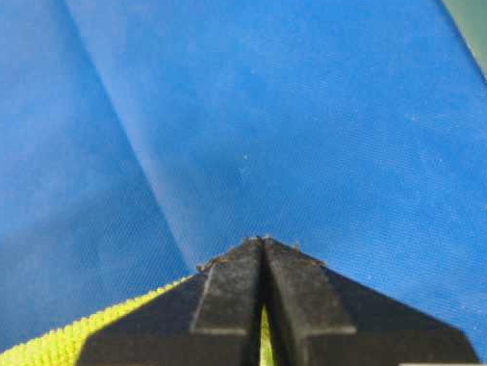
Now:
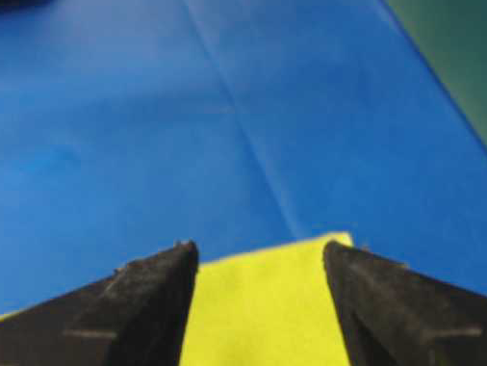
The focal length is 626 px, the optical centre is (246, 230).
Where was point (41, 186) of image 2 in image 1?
out of view
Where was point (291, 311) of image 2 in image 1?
hidden
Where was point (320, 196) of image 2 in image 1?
[170, 126]
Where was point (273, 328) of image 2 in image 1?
hidden
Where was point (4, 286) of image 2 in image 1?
out of view
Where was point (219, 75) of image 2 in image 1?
out of view
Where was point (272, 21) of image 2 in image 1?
out of view
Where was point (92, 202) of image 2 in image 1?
out of view
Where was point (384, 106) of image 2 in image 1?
out of view
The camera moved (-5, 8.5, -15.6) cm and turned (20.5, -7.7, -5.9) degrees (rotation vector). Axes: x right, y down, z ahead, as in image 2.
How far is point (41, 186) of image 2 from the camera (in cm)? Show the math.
Match in image 1: out of view, so can't triangulate
Depth by eye ~ 48.4 cm
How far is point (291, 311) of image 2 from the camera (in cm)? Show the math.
Match in image 1: hidden, so can't triangulate
Depth by eye ~ 40.4 cm
